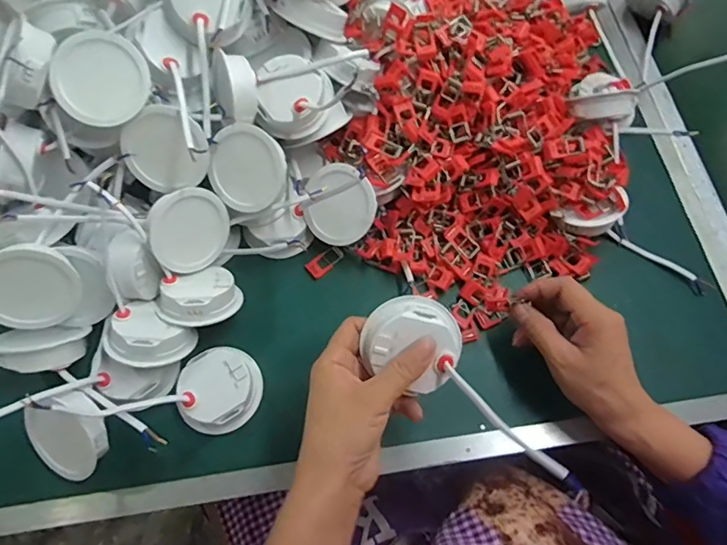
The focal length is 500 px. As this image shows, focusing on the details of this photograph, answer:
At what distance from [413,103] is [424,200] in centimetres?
9.2

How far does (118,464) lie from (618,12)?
2.385 feet

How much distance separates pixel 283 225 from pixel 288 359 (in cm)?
12.5

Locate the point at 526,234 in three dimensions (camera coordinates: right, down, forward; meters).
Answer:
(0.155, -0.036, 0.479)

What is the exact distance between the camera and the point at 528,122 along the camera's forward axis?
18.37 inches

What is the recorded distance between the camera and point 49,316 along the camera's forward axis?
0.409 metres

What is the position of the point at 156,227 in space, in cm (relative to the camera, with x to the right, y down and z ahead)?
(-16.6, -3.6, 40.3)

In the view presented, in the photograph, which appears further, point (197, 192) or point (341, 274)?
point (341, 274)

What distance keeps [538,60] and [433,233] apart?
0.202m

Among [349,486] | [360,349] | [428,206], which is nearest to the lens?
[349,486]

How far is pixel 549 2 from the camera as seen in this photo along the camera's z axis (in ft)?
1.685

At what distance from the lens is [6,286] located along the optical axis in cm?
38.1

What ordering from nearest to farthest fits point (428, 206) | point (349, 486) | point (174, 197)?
1. point (349, 486)
2. point (174, 197)
3. point (428, 206)

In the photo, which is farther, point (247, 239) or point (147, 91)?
point (247, 239)

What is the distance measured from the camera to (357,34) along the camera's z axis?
18.86 inches

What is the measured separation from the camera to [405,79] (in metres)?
0.478

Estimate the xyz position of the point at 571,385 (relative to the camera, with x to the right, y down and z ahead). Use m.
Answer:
(0.158, 0.086, 0.383)

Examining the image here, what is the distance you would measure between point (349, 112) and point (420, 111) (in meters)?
0.067

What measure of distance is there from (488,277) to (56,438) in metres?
0.386

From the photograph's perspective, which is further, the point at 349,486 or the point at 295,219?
the point at 295,219

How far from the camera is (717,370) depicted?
1.464ft

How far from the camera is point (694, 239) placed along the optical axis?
49.4cm

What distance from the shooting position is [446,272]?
1.542 feet
